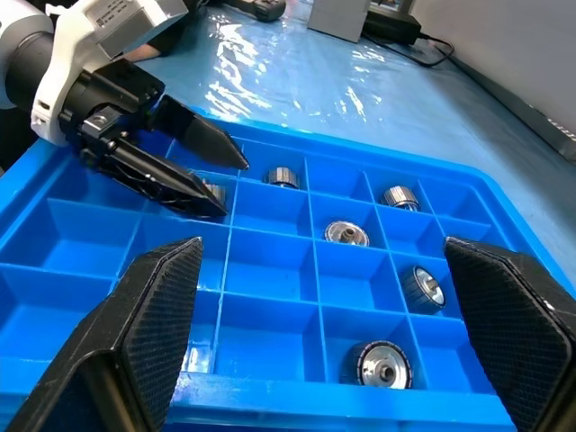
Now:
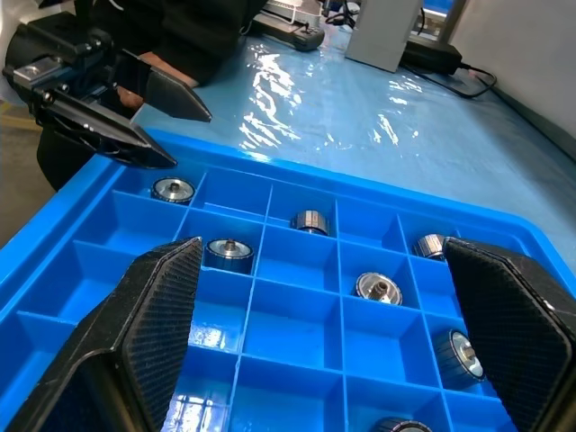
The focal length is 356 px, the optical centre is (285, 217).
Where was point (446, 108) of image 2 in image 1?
[408, 76]
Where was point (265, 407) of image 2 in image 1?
[248, 342]
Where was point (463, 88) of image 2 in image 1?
[423, 57]
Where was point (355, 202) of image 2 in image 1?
[324, 157]
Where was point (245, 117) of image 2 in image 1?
[210, 85]
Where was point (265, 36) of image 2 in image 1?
[226, 6]
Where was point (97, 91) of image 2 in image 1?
moved
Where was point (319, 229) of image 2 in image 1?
[289, 184]
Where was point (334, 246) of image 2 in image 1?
[305, 198]
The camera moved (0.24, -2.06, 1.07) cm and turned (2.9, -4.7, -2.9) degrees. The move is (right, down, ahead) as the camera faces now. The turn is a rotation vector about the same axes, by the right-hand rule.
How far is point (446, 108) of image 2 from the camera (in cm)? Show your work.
Match in image 1: (408, 76)
Lens distortion: small
Without the rotation = (408, 76) rotated by (-2.9, 4.7, 2.9) degrees = (446, 99)
Shift in y = 99 − 108 = -9 px, too small to triangulate
Estimated depth ≈ 69.8 cm
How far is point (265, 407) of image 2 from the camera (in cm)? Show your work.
Match in image 1: (248, 342)
Lens distortion: small
Without the rotation = (248, 342) rotated by (-2.9, 4.7, 2.9) degrees = (270, 360)
Shift in y = 360 − 407 = -47 px
Pixels from centre = 360 − 217 = 143 px
Depth = (focal length × move down − pixels from centre × move ahead) / shift = (356 × (-2.06) − 143 × 1.07) / (-47) = (-733.36 − 153.01) / (-47) = -886.37 / (-47) = 18.9 cm
